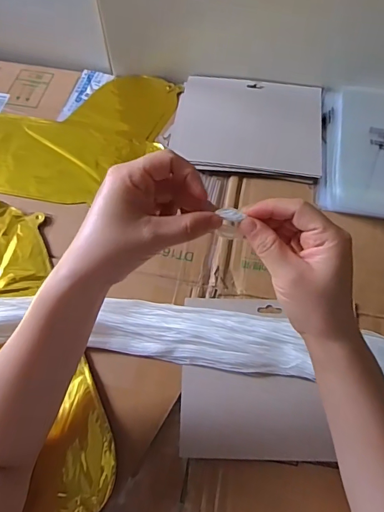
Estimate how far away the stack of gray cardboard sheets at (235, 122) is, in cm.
58.2
